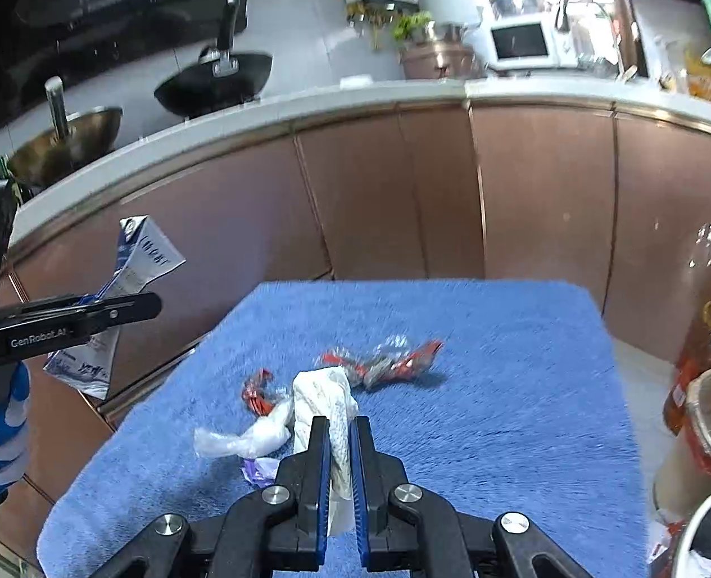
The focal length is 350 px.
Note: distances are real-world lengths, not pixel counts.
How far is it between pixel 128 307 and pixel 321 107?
0.59m

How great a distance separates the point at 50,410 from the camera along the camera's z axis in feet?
1.33

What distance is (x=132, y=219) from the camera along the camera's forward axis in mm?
207

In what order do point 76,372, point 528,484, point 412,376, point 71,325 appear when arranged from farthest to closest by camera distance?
point 412,376 > point 528,484 > point 76,372 > point 71,325

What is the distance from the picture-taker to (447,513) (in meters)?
0.06

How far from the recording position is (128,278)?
0.20m

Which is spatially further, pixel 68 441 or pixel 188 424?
pixel 68 441

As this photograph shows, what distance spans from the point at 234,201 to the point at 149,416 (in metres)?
0.39

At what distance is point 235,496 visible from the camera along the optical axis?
0.854 ft

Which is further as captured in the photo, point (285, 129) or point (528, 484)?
point (285, 129)

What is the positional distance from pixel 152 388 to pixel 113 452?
0.23m

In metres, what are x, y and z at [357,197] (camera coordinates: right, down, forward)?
(0.005, -0.204, 0.755)

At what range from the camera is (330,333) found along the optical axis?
0.47m

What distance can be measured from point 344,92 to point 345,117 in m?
0.06

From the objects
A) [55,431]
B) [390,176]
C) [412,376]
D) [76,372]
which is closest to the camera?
[76,372]

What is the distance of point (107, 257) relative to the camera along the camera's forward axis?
1.515 ft

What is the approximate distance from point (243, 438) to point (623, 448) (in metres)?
0.35

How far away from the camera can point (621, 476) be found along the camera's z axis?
0.19 meters

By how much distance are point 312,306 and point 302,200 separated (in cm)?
24.9

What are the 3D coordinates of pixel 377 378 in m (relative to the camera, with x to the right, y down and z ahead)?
(0.024, 0.093, 0.353)

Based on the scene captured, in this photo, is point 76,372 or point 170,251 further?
point 170,251

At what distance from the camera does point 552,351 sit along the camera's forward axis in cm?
34.0

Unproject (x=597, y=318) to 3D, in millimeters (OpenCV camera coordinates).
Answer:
(313, 25, 367)
